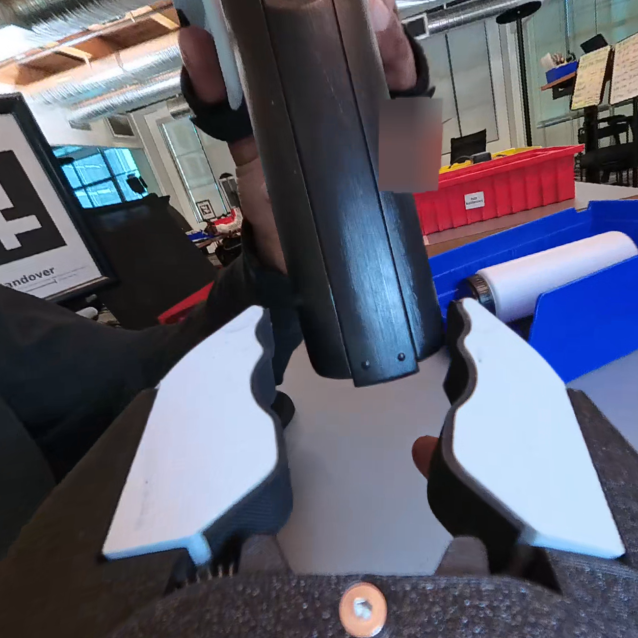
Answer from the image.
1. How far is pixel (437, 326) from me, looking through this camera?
I'd say 12.7 cm.
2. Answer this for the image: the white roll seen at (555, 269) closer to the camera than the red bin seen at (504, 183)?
yes
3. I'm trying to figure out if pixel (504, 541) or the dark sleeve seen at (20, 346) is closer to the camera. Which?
It looks like pixel (504, 541) is nearer.
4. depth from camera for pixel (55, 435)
Roughly 36.3 cm from the viewpoint.
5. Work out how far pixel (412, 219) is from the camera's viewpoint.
It's roughly 12.5 cm from the lens.
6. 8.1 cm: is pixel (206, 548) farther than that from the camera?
no
